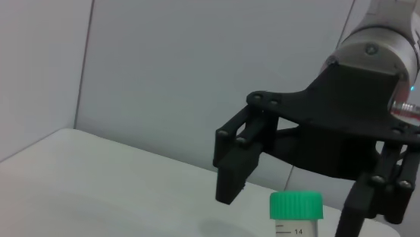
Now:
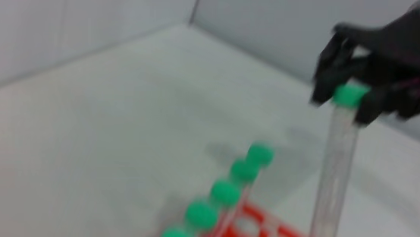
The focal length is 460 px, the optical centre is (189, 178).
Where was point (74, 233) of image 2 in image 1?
out of view
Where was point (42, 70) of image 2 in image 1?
out of view
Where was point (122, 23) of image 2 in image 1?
out of view
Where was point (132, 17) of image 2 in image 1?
[0, 134]
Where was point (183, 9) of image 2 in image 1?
[62, 113]
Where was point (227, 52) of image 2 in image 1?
[120, 150]
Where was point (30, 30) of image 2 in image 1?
out of view
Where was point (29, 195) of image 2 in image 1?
out of view
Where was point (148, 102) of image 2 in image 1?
[35, 232]
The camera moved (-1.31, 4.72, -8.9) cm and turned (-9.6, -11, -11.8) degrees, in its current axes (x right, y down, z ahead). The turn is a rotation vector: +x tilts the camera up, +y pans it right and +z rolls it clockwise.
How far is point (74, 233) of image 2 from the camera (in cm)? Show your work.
In image 1: out of view, so can't triangulate
Estimated depth ≈ 39.1 cm
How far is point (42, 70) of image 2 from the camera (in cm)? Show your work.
In image 1: out of view, so can't triangulate
Estimated depth ≈ 56.9 cm
